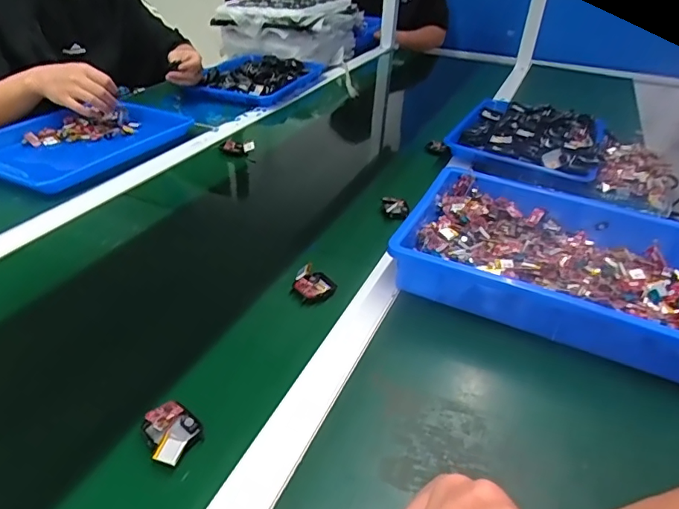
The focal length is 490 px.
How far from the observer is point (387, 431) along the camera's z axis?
41.3cm

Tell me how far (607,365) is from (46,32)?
1187 mm

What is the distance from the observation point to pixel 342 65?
1304 millimetres

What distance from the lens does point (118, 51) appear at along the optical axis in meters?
1.261

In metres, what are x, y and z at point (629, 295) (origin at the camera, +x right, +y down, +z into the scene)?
(0.327, 0.047, 0.556)

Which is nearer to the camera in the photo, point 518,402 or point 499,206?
point 518,402

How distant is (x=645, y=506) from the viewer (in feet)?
1.084

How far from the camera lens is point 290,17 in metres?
1.238

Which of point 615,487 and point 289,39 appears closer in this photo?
point 615,487

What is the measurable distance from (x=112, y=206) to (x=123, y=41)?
2.732ft

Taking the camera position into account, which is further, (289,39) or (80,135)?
(289,39)

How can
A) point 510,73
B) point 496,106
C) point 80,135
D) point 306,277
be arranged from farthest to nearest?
point 510,73
point 496,106
point 80,135
point 306,277

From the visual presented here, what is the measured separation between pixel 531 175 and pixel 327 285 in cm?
43.8

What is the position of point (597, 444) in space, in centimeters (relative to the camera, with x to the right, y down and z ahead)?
(21.8, 16.0, 41.6)

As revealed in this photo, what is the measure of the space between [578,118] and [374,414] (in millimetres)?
814

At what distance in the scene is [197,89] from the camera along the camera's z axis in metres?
1.079

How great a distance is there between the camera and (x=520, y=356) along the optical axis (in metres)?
0.499

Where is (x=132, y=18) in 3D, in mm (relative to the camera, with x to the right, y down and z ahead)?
(-522, -595, 1246)

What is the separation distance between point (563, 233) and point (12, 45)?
1.043m

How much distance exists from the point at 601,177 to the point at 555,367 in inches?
17.86

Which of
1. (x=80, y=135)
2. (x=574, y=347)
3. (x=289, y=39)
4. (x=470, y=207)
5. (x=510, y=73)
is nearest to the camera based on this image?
(x=574, y=347)

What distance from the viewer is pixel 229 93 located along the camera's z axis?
1.046 m

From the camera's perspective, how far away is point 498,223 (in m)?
0.647
